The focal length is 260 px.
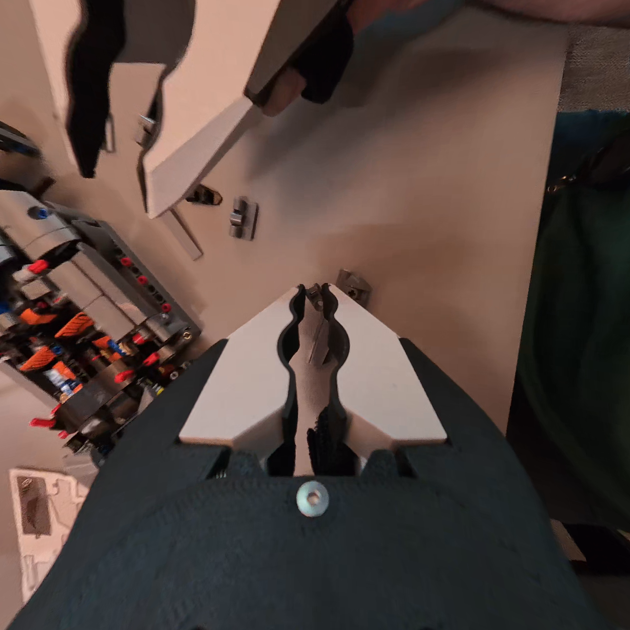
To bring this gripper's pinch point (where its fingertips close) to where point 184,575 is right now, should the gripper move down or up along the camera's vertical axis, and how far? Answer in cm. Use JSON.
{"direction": "down", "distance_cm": 5.5}

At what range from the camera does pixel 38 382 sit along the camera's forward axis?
190 millimetres

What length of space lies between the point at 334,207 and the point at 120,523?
0.578ft

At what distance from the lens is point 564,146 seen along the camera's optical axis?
0.731 feet

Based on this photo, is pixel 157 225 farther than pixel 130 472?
Yes

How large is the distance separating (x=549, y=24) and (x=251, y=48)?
0.663 ft

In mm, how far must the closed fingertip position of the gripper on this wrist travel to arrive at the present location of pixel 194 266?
93

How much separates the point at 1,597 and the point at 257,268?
0.371 meters

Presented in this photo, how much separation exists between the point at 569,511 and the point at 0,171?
57.0cm

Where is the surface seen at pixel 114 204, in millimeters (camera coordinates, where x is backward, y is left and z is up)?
(-182, 138, 76)

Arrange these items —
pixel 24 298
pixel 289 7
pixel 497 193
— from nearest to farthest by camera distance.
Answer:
pixel 289 7, pixel 24 298, pixel 497 193

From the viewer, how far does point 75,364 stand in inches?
6.38

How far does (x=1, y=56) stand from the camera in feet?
0.562

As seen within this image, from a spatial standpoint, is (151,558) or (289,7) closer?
(151,558)

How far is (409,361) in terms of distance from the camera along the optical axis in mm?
85

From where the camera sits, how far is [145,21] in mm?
96

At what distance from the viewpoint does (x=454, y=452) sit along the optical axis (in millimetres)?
60

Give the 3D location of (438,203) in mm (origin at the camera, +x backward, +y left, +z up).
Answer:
(-174, -81, 73)

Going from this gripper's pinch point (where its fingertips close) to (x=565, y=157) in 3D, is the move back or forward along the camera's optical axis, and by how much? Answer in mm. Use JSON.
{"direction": "forward", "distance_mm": 64}

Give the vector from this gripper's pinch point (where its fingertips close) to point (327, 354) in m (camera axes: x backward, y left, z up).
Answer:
(-0.030, -0.008, -0.042)

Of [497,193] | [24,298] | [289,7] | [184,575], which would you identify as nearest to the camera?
[184,575]

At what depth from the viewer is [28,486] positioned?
21.5 centimetres

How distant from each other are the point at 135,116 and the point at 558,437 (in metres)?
0.365

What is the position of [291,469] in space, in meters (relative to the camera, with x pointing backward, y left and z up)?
(-0.201, 0.018, -0.118)

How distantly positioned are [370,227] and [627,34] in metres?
1.321

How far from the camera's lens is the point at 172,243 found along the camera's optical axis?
0.184 metres
